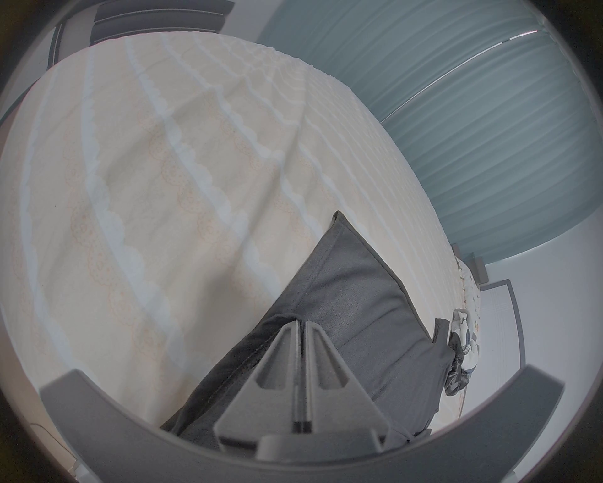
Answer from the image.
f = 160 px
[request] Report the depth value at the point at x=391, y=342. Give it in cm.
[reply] 18.1 cm
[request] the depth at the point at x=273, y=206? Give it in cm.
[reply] 14.5 cm
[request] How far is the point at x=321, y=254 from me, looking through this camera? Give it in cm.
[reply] 15.8 cm
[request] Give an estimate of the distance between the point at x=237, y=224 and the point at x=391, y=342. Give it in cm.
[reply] 23.6 cm
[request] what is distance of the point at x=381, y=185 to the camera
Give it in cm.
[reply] 33.7 cm
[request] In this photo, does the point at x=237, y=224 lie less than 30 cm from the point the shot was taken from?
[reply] Yes
